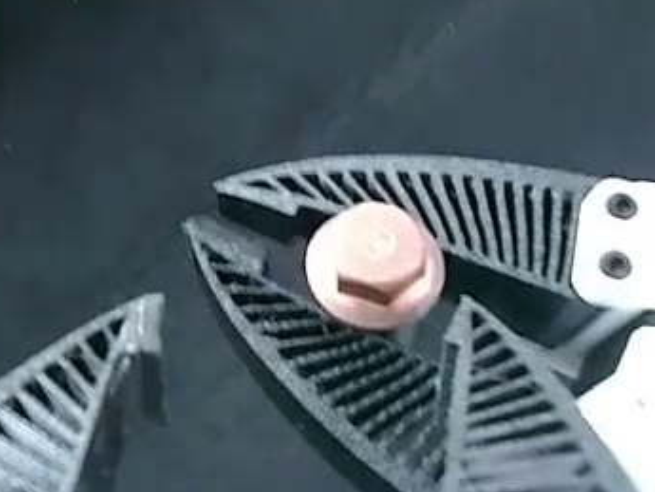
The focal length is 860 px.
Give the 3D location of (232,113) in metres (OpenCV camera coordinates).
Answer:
(-0.040, -0.057, 0.363)

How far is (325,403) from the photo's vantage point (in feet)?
0.418

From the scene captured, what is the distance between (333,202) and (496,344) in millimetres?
48

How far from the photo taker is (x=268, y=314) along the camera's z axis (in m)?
0.137

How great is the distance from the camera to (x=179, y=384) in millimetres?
315

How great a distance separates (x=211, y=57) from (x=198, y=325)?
0.403 feet

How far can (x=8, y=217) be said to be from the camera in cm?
33.1

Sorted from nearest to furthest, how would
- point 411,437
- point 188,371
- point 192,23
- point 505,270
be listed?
point 411,437 → point 505,270 → point 188,371 → point 192,23

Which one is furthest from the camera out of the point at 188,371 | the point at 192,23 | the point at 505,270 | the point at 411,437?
the point at 192,23

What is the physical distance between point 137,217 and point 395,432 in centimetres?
23.1

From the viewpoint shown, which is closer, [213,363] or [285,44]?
[213,363]

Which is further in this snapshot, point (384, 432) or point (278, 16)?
point (278, 16)

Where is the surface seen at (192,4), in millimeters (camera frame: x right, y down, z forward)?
(-61, -110, 382)

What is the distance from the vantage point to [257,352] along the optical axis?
131 millimetres

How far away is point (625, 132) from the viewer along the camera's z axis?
1.258 feet

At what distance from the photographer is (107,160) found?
0.346 meters

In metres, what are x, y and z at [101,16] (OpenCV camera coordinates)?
(-0.101, -0.103, 0.373)

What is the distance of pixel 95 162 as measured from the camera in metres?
0.345

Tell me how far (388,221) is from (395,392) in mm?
27

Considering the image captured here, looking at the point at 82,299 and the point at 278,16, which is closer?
the point at 82,299

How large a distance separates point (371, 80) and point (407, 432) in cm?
27.0

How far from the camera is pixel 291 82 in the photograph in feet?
1.222

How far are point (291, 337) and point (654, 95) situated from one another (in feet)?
1.010
